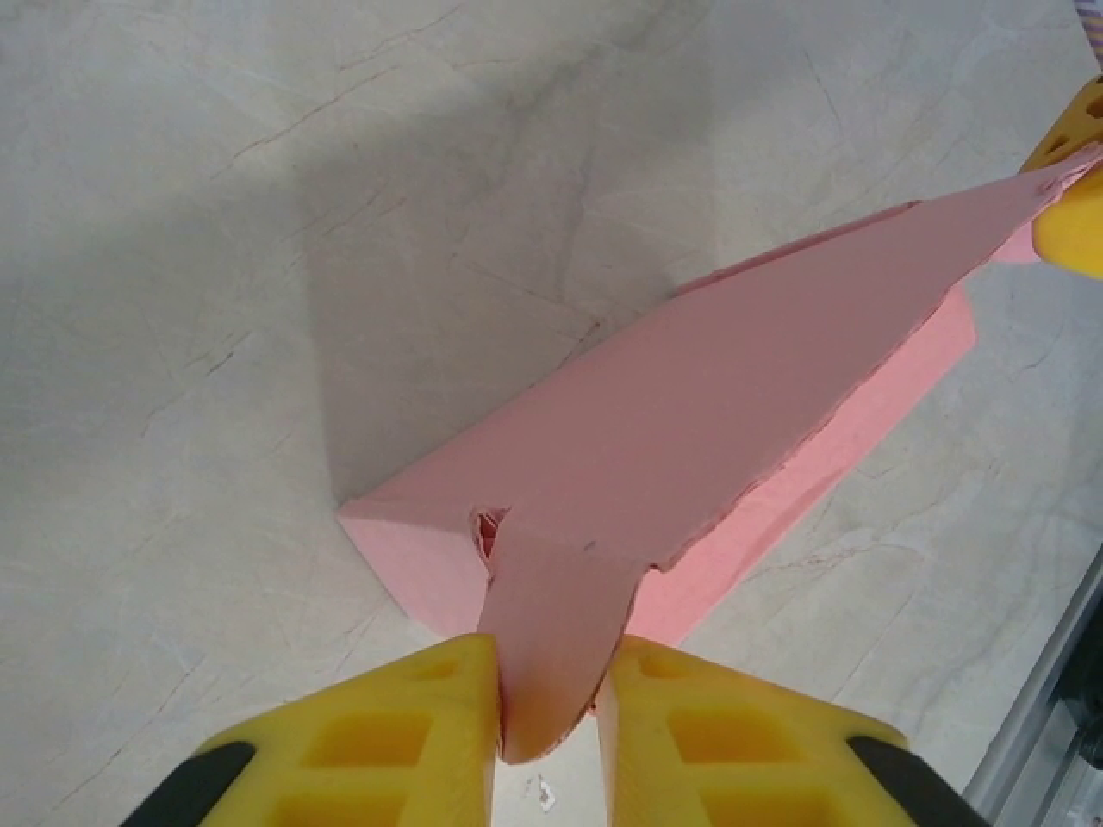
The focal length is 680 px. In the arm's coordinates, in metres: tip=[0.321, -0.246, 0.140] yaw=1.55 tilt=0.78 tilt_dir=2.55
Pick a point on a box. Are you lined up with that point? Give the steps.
Box: at (741, 381)
Spot straight below the gripper: (547, 671)
Gap right in the picture ≈ 0.040 m
Gap up in the picture ≈ 0.046 m
Picture right, in the arm's axes = (cos(yaw), sin(yaw)) = (cos(1.55), sin(1.55)) = (0.021, 1.000)
Picture up, in the arm's axes = (-sin(yaw), cos(yaw)) = (-1.000, 0.021)
Move = gap right × picture right + gap up × picture up = 0.040 × (0.021, 1.000) + 0.046 × (-1.000, 0.021) = (-0.045, 0.041) m
New position = tip + move = (0.321, -0.246) + (-0.045, 0.041) = (0.276, -0.205) m
Length of the move = √((-0.045)² + 0.041²) = 0.061 m
Lined up (within 0.02 m)? 0.061 ≥ 0.02, so no
